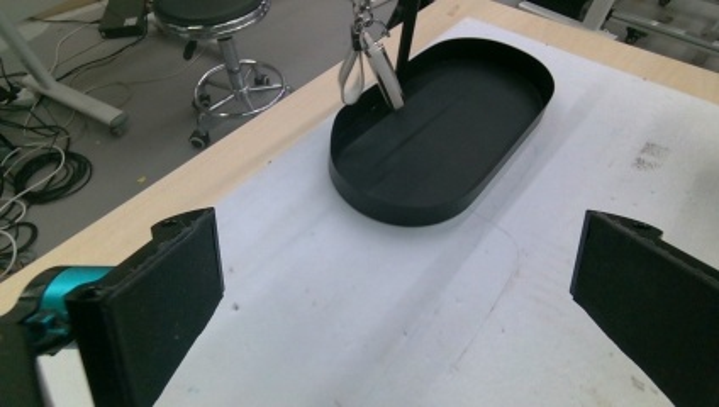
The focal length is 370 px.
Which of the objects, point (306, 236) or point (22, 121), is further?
point (22, 121)

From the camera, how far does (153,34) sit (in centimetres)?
172.2

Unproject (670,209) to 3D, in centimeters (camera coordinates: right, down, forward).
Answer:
(28.4, 0.5, 33.3)

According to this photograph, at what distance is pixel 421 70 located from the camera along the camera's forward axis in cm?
44.7

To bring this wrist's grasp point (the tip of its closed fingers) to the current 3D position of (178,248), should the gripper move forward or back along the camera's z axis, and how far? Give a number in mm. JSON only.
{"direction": "back", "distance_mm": 39}

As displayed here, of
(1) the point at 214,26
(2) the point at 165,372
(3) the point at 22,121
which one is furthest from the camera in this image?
(3) the point at 22,121

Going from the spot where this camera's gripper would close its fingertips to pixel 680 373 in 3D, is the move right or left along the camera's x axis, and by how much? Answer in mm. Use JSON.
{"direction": "right", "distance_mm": 49}

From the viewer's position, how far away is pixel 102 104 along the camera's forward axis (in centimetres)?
129.0

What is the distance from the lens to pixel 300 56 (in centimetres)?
162.0

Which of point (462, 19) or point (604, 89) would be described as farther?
point (462, 19)

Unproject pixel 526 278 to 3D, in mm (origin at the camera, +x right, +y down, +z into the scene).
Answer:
(132, 60, 290)

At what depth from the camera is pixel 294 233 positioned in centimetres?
31.5

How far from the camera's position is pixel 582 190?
34.5cm

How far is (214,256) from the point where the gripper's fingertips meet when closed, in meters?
0.051

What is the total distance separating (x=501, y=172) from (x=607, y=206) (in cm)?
9.8

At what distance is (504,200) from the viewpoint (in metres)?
0.337

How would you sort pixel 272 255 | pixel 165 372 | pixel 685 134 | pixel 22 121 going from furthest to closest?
pixel 22 121 > pixel 685 134 > pixel 272 255 > pixel 165 372

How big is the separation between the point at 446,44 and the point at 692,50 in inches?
75.98

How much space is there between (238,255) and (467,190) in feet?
0.648

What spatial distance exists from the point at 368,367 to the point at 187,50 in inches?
41.30

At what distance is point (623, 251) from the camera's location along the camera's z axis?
8.0cm

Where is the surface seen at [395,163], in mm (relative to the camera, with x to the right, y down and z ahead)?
(36, -39, 363)

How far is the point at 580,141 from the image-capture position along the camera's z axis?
0.387m

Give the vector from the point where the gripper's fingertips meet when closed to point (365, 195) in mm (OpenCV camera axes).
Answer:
(-5, -14, 190)

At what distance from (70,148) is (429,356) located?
148.9cm

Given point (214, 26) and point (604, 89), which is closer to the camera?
point (604, 89)

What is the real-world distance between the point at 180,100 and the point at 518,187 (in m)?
1.419
